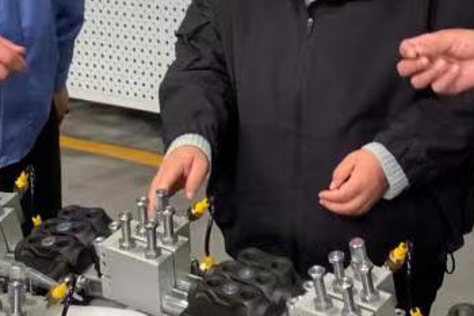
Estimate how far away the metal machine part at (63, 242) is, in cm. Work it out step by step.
Edges: (14, 258), (111, 219)
True size ≈ 15.0 cm
Size in pixels = sqrt((111 - 14)^2 + (258 - 219)^2) = 105 px
Focal length ≈ 1080 px
Distance = focal length * true size / size in pixels = 1080 * 15.0 / 105 = 154.3 cm
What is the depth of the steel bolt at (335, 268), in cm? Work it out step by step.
Edges: (335, 250), (340, 291)
True size ≈ 5.0 cm
Size in pixels = sqrt((340 - 335)^2 + (291 - 250)^2) = 41 px
Distance = focal length * true size / size in pixels = 1080 * 5.0 / 41 = 131.7 cm
